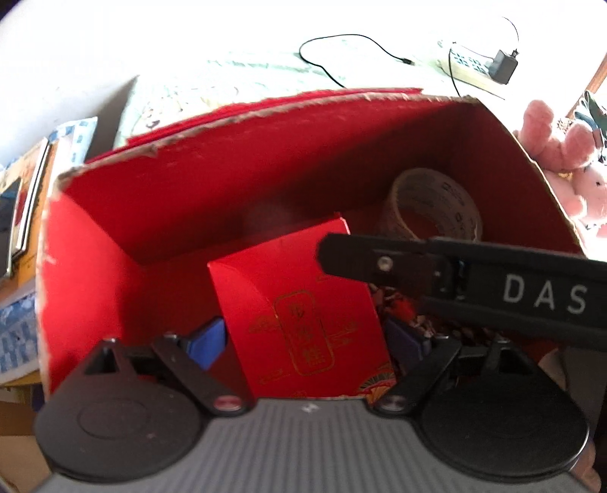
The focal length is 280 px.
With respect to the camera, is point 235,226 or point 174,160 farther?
point 235,226

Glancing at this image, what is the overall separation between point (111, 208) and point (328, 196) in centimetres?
16.2

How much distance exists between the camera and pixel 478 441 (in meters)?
0.042

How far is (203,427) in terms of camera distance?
50mm

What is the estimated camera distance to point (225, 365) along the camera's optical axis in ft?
0.629

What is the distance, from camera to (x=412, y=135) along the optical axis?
0.185 metres

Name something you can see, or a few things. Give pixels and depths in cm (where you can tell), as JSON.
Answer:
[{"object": "black cable", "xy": [349, 35]}, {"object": "adapter", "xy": [503, 67], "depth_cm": 34.9}, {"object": "open red carton", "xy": [266, 159], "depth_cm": 16.4}, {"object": "small red box", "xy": [304, 303], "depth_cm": 14.0}]

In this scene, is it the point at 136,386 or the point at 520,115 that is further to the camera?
the point at 520,115

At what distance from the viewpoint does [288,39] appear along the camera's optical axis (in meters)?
0.415

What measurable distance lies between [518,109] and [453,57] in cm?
17.2

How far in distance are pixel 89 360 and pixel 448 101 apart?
0.775 feet

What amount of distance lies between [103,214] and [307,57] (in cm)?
40.6

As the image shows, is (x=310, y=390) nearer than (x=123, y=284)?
Yes

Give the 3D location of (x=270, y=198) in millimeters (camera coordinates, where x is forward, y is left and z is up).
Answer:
(200, 31, 39)

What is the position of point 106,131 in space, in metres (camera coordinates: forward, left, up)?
(0.420, 0.419, 0.246)

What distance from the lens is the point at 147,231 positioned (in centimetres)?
17.9

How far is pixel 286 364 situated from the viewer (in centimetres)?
13.6

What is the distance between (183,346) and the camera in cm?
9.3
